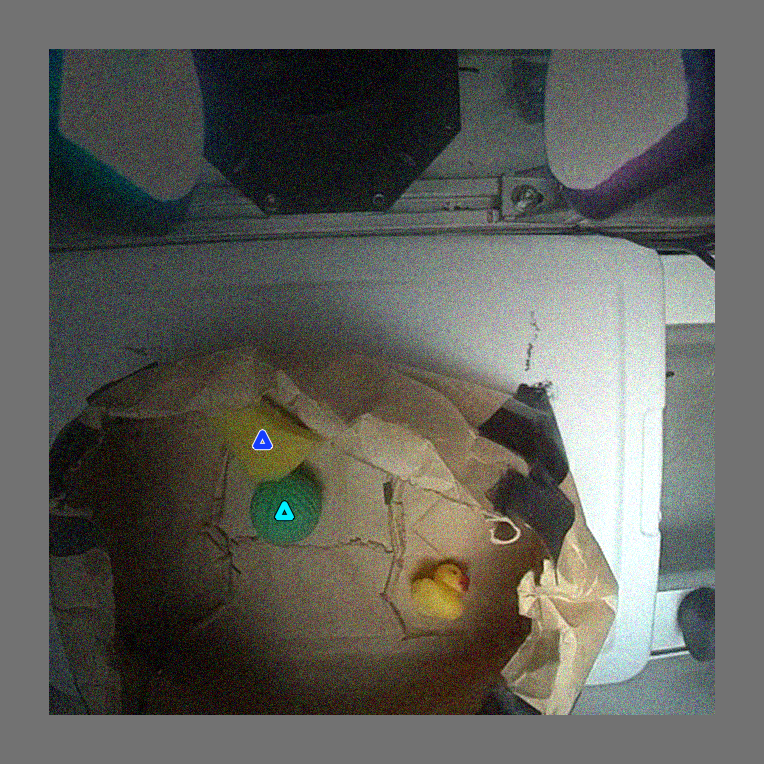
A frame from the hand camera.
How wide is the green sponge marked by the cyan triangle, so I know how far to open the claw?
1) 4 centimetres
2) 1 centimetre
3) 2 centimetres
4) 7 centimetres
1) 4 centimetres
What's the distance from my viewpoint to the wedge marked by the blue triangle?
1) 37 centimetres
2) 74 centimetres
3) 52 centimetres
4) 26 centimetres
4) 26 centimetres
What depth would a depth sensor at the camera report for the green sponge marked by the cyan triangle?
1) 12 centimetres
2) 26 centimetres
2) 26 centimetres
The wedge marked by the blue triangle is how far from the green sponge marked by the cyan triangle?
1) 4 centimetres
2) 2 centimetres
1) 4 centimetres
